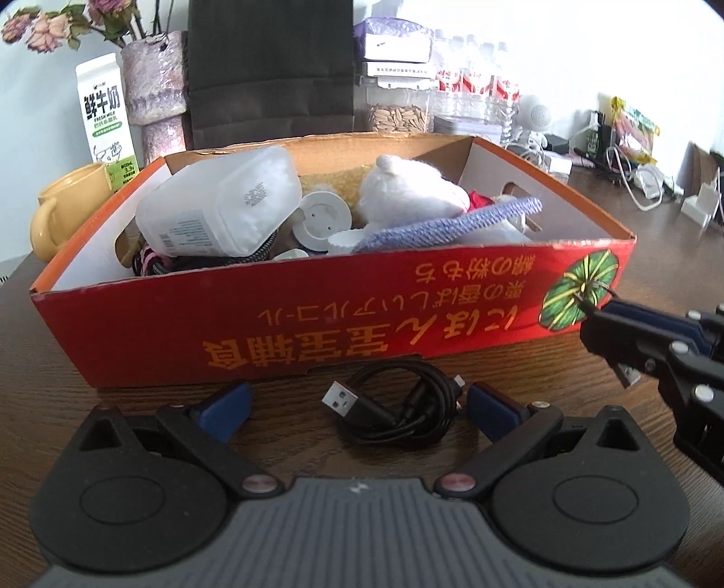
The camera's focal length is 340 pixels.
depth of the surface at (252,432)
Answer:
The camera is 0.140 metres from the surface at (252,432).
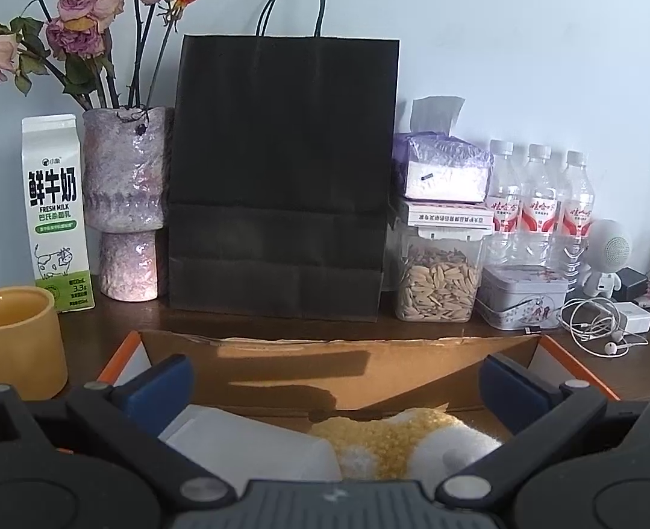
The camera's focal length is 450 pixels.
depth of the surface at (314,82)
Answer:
The camera is 0.468 metres from the surface at (314,82).
